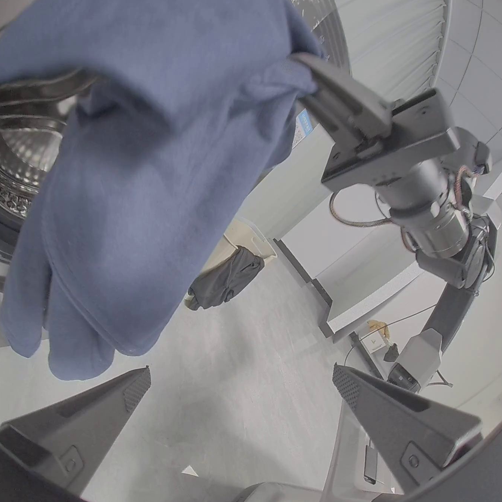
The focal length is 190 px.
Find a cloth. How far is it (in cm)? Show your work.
Location: (221, 283)
Edge pixels: (189, 307), (257, 255)
Span in pixels = sqrt((257 - 189)^2 + (307 - 255)^2) = 86 px
Actual span ≈ 34.1 cm
Distance = focal length * actual span / span in pixels = 190 * 34.1 / 86 = 75.3 cm
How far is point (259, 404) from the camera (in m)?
0.709
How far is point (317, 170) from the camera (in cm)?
147.5
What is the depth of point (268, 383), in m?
0.828
